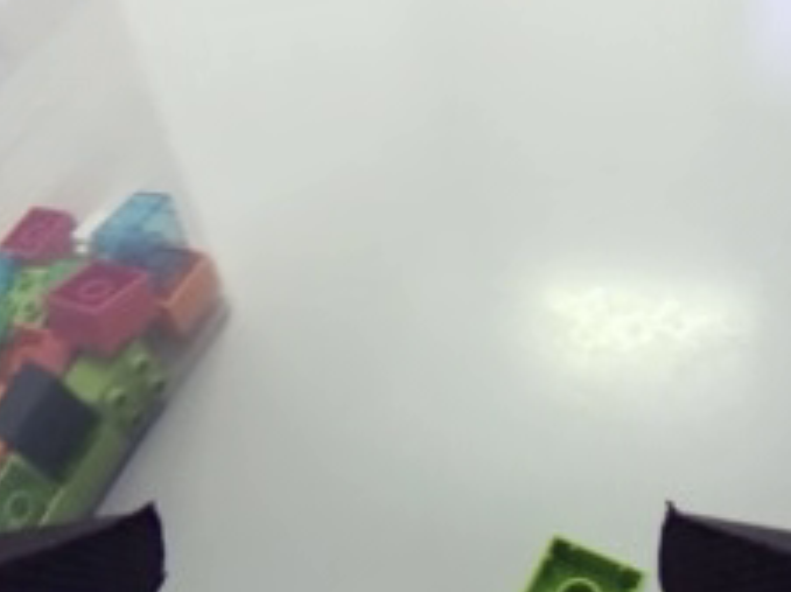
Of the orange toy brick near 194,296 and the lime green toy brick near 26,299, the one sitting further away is the orange toy brick.
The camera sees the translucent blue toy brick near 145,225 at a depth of 27 cm.
